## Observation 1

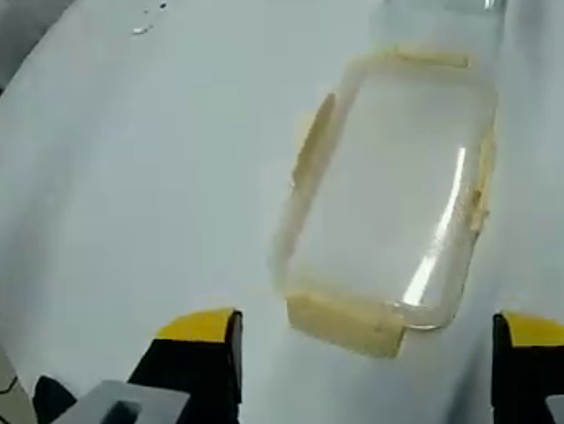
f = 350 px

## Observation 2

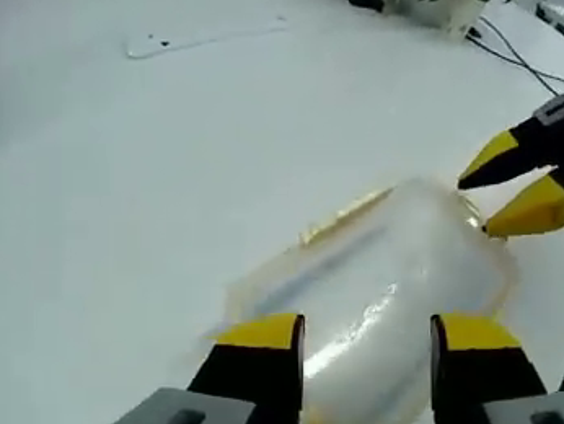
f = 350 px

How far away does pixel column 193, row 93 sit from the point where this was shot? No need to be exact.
36 cm
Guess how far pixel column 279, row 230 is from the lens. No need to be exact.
27 cm
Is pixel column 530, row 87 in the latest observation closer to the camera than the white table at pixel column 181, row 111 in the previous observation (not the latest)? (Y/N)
N
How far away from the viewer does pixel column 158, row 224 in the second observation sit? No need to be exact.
26 cm
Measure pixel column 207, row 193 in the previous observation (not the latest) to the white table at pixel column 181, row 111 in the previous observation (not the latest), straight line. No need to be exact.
10 cm
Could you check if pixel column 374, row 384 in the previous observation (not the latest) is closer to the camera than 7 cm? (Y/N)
N
